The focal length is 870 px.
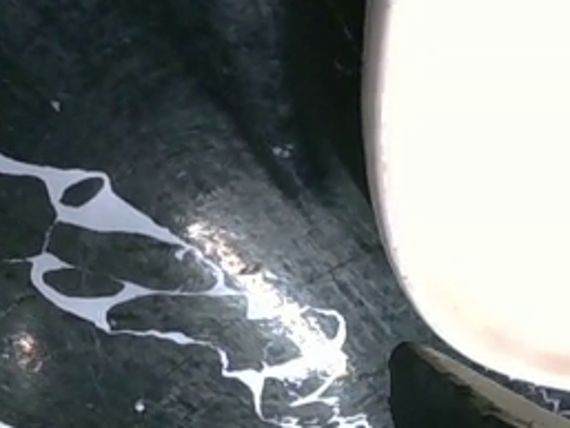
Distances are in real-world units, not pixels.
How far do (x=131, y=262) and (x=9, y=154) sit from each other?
3.2 centimetres

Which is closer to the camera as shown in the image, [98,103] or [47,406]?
[98,103]

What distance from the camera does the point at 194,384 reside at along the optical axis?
0.571 feet

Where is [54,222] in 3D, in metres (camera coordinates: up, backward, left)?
(-0.001, -0.136, 0.037)

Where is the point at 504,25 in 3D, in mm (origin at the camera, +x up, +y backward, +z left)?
(28, -138, -33)

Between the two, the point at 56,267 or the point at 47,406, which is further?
the point at 47,406

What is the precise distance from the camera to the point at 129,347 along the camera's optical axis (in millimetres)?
161

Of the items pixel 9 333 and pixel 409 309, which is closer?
pixel 9 333

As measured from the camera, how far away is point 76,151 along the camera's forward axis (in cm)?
12.9

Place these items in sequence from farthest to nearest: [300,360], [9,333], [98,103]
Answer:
[300,360] > [9,333] > [98,103]

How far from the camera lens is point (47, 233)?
0.137 m

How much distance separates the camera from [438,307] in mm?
167

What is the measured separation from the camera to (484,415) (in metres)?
0.114

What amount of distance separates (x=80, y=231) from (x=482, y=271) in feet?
0.259

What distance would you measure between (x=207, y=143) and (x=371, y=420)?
0.095 meters

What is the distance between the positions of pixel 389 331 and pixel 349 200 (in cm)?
4.1

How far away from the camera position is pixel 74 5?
0.376ft

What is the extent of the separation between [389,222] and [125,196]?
0.044m

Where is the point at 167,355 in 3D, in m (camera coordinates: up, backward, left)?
(-0.028, -0.166, 0.023)

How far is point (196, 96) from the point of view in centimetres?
13.1

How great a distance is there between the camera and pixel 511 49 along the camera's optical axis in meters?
0.142

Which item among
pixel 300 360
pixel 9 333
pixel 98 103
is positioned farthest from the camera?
pixel 300 360

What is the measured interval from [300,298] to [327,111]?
4.2 cm
